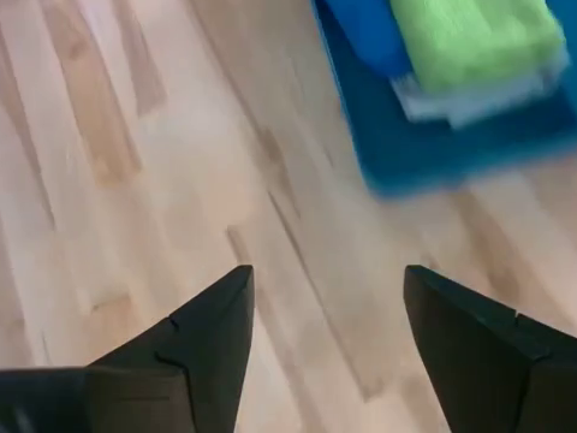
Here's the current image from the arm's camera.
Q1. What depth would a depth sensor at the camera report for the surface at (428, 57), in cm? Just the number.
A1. 26.8

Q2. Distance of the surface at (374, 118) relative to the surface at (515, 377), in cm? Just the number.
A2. 27.2

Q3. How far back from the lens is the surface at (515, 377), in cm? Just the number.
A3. 6.1

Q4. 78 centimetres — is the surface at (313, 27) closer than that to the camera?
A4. Yes.

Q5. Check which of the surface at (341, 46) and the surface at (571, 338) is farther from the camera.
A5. surface at (341, 46)

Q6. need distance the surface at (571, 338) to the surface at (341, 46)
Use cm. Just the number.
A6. 31.4

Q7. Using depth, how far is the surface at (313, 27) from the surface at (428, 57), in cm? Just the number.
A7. 12.2

